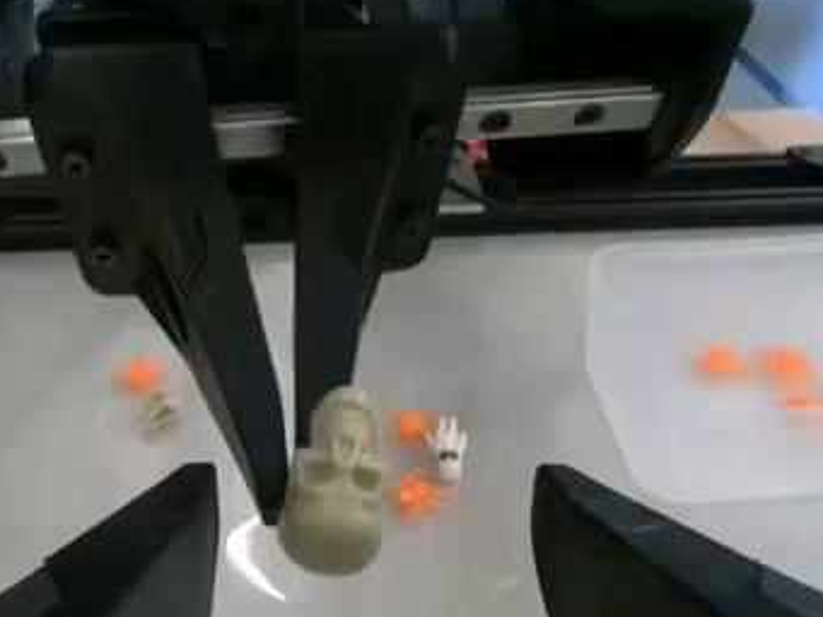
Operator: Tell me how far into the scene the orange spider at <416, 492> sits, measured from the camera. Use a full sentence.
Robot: The range from the camera to the orange spider at <416, 492> is 37.4cm.
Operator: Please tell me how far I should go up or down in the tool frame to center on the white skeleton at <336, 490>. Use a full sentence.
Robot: Looking through the wrist camera, the vertical separation between the gripper's forward line and the white skeleton at <336, 490> is 0.4cm up.
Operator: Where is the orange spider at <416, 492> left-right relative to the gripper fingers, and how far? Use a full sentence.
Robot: Lining my fingers up with the orange spider at <416, 492> takes a sideways move of 3.5cm right.
